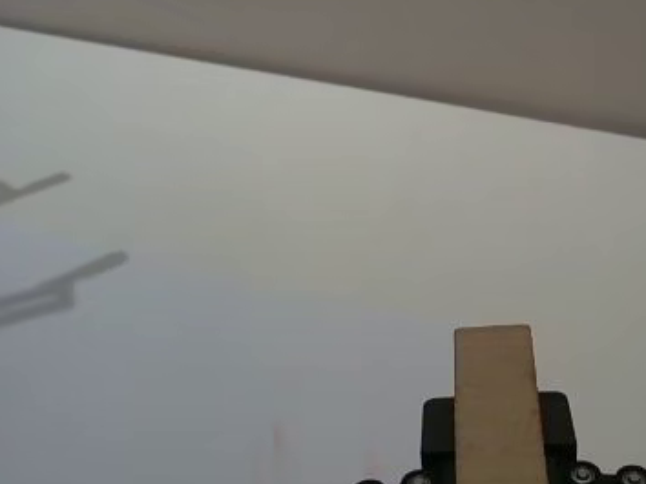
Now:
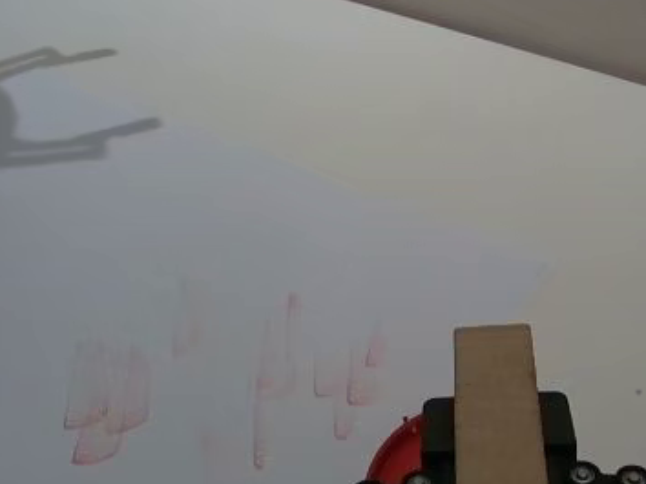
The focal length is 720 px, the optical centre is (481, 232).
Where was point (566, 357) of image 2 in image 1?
hidden
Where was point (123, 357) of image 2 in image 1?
out of view
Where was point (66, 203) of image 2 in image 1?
[37, 367]
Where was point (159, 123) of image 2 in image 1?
[126, 256]
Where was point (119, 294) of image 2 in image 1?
[104, 469]
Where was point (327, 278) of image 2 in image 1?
[319, 415]
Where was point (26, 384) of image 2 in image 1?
out of view
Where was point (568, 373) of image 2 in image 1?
out of view
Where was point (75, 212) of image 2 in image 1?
[48, 376]
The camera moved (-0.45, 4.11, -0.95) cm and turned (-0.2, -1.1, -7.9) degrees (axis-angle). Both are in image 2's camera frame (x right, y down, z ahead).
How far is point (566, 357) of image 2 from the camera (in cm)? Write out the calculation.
Match in image 1: hidden, so can't triangulate
Depth ~ 26.0 cm
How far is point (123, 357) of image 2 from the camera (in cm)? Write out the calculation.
Match in image 1: out of view, so can't triangulate
Depth ~ 24.2 cm
